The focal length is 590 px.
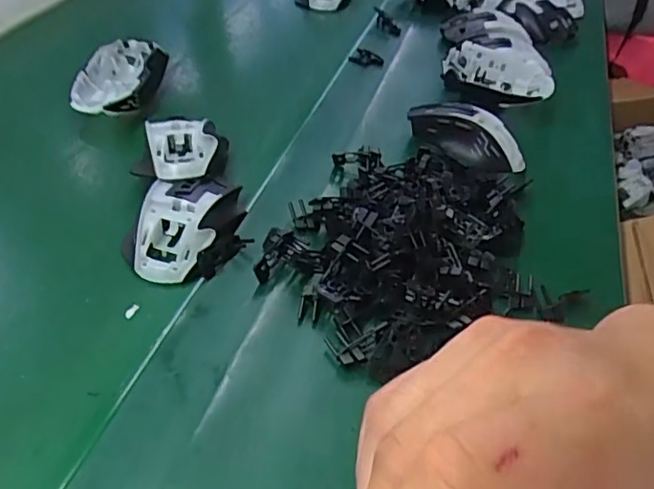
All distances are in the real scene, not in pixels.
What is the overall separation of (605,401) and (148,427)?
0.260m

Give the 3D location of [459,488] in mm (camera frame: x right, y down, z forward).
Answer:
(31, 58, 139)

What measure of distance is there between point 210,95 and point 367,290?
100.6cm

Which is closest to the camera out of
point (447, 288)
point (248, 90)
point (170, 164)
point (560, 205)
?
point (447, 288)

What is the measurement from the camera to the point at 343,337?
385mm

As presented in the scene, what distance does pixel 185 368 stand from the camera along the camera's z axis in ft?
1.205

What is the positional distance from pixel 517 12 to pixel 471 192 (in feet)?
1.198

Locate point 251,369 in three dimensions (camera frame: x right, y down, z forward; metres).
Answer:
(-0.047, 0.078, 0.369)

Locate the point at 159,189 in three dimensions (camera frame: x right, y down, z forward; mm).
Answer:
(-127, -42, 446)

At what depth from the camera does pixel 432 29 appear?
2.313ft

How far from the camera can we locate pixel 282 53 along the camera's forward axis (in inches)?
38.84

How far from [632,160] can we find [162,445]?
1124mm

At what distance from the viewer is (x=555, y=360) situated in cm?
17.2

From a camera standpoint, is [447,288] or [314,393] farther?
[447,288]

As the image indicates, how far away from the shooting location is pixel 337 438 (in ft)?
1.137

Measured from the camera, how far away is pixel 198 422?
340mm

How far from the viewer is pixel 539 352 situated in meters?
0.176

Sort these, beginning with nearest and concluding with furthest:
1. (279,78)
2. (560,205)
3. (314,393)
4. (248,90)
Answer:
1. (314,393)
2. (560,205)
3. (279,78)
4. (248,90)

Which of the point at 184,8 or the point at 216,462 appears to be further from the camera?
the point at 184,8

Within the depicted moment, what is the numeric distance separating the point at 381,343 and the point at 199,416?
12.3cm

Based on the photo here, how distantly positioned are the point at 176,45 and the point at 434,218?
967 millimetres

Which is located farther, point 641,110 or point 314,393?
point 641,110

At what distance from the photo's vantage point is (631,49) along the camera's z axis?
127.1 cm
